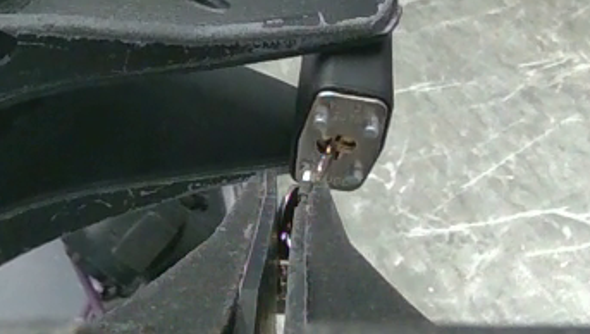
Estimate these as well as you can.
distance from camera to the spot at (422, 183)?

56.7 centimeters

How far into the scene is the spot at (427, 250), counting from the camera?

53.6 centimeters

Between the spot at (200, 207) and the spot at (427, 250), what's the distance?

17.1 centimeters

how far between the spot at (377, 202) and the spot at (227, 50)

43.9 centimeters

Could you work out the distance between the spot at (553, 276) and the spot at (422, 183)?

12.2 centimeters

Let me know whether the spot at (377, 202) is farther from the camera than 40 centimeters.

yes

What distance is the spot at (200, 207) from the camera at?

56.9 centimeters

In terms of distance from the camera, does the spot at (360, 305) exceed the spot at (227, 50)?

no

